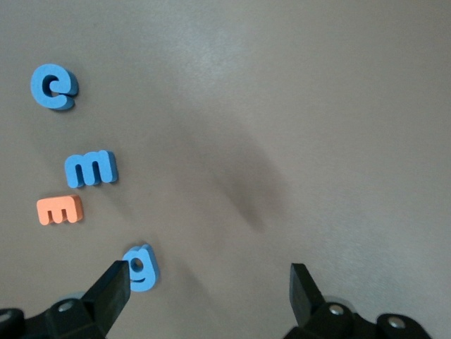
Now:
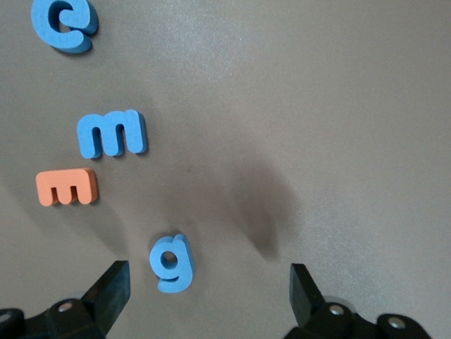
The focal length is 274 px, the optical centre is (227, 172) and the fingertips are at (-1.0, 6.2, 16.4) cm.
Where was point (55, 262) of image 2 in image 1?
[53, 268]
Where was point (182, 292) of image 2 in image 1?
[148, 291]
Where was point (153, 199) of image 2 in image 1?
[124, 217]
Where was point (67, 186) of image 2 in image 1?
[59, 209]
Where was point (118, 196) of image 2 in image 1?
[98, 216]
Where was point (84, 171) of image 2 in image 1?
[71, 198]
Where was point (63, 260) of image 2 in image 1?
[59, 267]
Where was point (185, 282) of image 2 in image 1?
[150, 283]
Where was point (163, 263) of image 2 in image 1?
[133, 268]
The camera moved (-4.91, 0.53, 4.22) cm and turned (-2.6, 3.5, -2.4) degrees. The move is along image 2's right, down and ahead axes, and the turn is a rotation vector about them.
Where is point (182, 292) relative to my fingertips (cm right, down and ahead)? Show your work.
Same point in image 1: (148, 291)
Lens distortion: small
Corrected for the turn = (148, 291) rotated by (2.6, -3.5, 2.4) degrees = (126, 275)
Parallax in x = 126 - 182 = -56 px
Pixels from centre = 126 - 227 = -101 px
Depth = (focal length × move right - pixels from centre × move ahead) / parallax = (274 × (-4.91) - (-101) × 4.22) / (-56) = (-1345.34 - (-426.22)) / (-56) = -919.12 / (-56) = 16.4 cm
Right of the camera = (x - centre x) × depth / focal length = (182 - 227) × 16.4 / 274 = -2.7 cm
Down from the camera = (y - centre y) × depth / focal length = (292 - 172) × 16.4 / 274 = 7.2 cm
From the fingertips = (right, down, depth) - fingertips = (-2.7, 7.2, 16.4) - (-1.0, 6.2, 16.4) = (-1.7, 1.0, 0.0) cm
Between the fingers? maybe
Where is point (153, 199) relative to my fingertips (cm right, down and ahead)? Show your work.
Same point in image 1: (124, 217)
Lens distortion: small
Corrected for the turn = (124, 217) rotated by (2.6, -3.5, 2.4) degrees = (104, 201)
Parallax in x = 104 - 153 = -49 px
Pixels from centre = 104 - 227 = -123 px
Depth = (focal length × move right - pixels from centre × move ahead) / parallax = (274 × (-4.91) - (-123) × 4.22) / (-49) = (-1345.34 - (-519.06)) / (-49) = -826.28 / (-49) = 16.9 cm
Right of the camera = (x - centre x) × depth / focal length = (153 - 227) × 16.9 / 274 = -4.6 cm
Down from the camera = (y - centre y) × depth / focal length = (199 - 172) × 16.9 / 274 = 1.7 cm
From the fingertips = (right, down, depth) - fingertips = (-4.6, 1.7, 16.9) - (-1.0, 6.2, 16.4) = (-3.6, -4.5, 0.5) cm
Between the fingers? no
